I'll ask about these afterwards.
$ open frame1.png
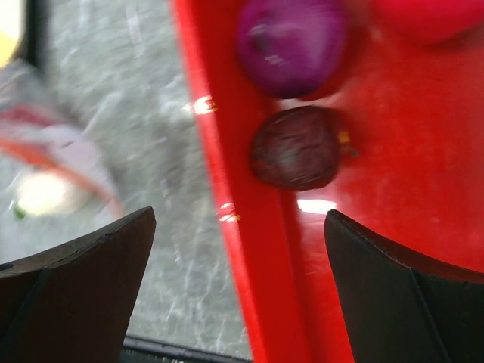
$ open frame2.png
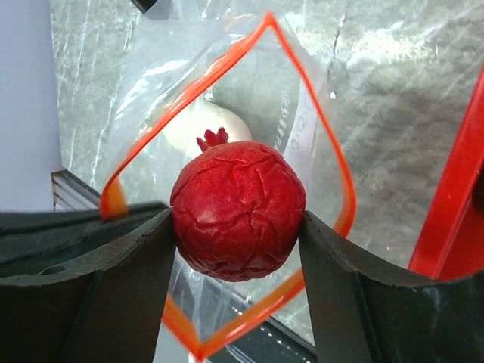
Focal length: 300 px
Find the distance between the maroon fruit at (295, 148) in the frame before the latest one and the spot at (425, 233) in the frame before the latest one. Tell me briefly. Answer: 5.1 inches or so.
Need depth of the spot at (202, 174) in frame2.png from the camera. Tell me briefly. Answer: 4.8 inches or so.
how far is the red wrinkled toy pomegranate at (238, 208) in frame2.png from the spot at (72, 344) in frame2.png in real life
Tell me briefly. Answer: Around 2.6 inches, point to point.
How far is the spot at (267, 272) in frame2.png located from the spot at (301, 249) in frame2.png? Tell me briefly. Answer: My estimate is 0.8 inches.
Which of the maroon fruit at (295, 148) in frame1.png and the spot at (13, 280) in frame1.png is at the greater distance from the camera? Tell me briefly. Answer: The more distant is the maroon fruit at (295, 148) in frame1.png.
